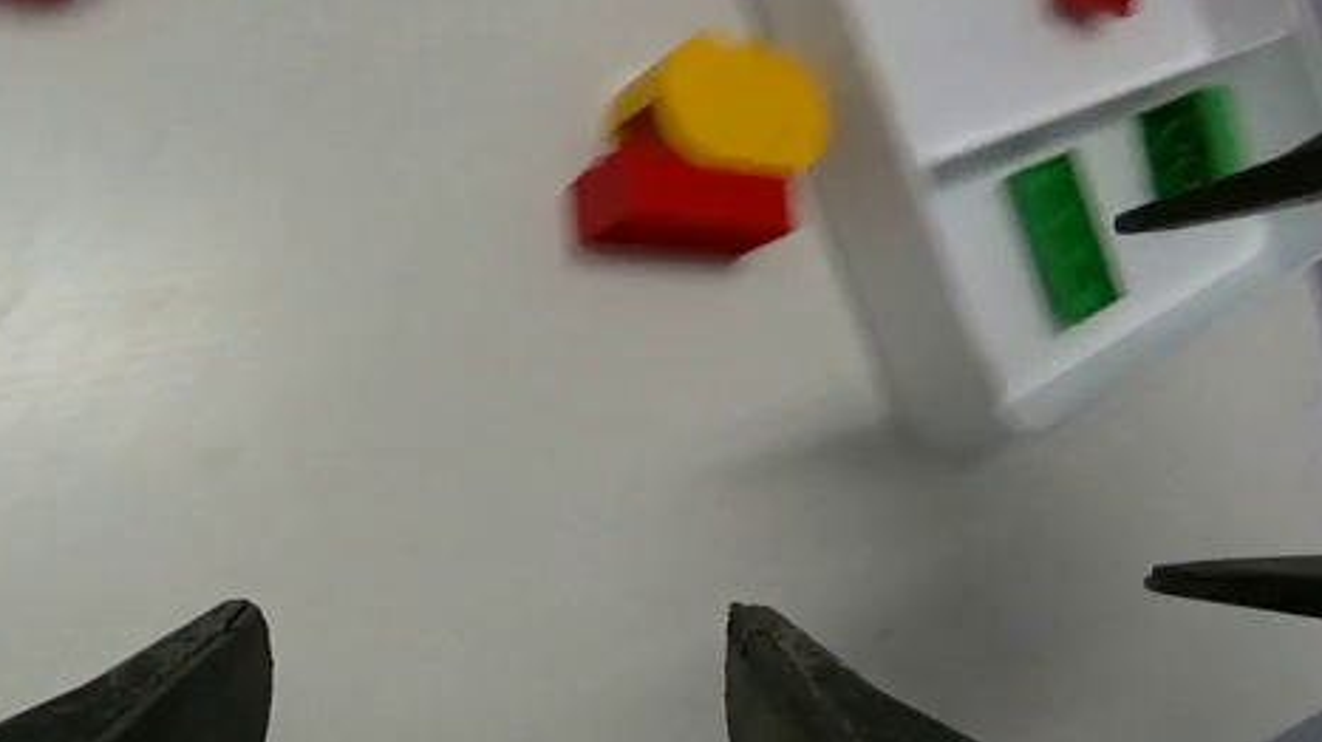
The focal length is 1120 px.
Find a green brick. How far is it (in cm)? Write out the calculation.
Pixel: (1048, 196)
Edge pixels: (1038, 166), (1092, 316)
Apparent size = √((1092 - 1038)² + (316 - 166)²) = 159 px
True size ≈ 6.3 cm
Depth = focal length × true size / apparent size = 1120 × 6.3 / 159 = 44.4 cm
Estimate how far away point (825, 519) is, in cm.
37.9
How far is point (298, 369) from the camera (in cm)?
29.6
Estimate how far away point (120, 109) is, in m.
0.28
